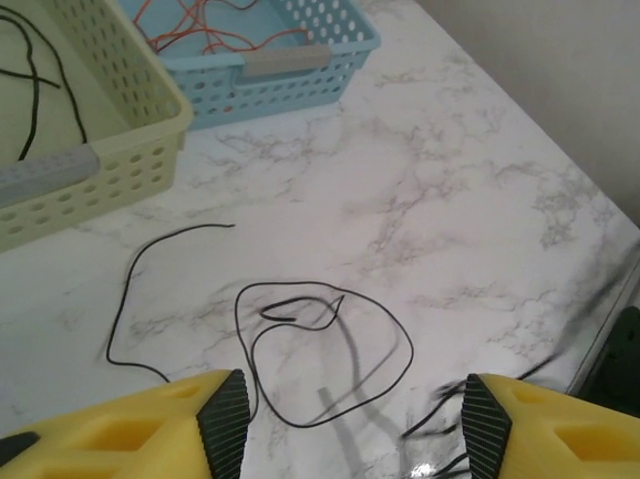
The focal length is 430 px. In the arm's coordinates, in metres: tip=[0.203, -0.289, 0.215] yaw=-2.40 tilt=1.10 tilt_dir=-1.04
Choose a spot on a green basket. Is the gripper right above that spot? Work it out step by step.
Green basket: pixel (134, 146)
Where the gripper would land: (225, 472)
Offset right in the image ≈ -0.090 m
Offset up in the image ≈ 0.154 m
Image right, in the arm's axes = (cos(yaw), sin(yaw)) = (cos(-2.40), sin(-2.40)) = (-0.737, -0.675)
Image up, in the arm's axes = (-sin(yaw), cos(yaw)) = (0.675, -0.737)
Move = offset right * image right + offset up * image up = -0.090 * (-0.737, -0.675) + 0.154 * (0.675, -0.737) = (0.170, -0.053) m
New position = tip + move = (0.203, -0.289) + (0.170, -0.053) = (0.373, -0.342) m
Distance to move = sqrt(0.170^2 + (-0.053)^2) = 0.178 m
Lined up (within 0.02 m)? 0.178 >= 0.02, so no
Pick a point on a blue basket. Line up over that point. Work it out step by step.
Blue basket: pixel (290, 63)
Where the gripper would land: (225, 472)
Offset right in the image ≈ -0.011 m, after correcting for the viewing angle (in raw pixels, the point is right of the landing spot)
Offset up in the image ≈ 0.277 m
Image right, in the arm's axes = (cos(yaw), sin(yaw)) = (cos(-2.40), sin(-2.40)) = (-0.737, -0.675)
Image up, in the arm's axes = (-sin(yaw), cos(yaw)) = (0.675, -0.737)
Move = offset right * image right + offset up * image up = -0.011 * (-0.737, -0.675) + 0.277 * (0.675, -0.737) = (0.195, -0.197) m
New position = tip + move = (0.203, -0.289) + (0.195, -0.197) = (0.398, -0.486) m
Distance to move = sqrt(0.195^2 + (-0.197)^2) = 0.277 m
Lined up before the move (within 0.02 m)? 0.277 >= 0.02, so no
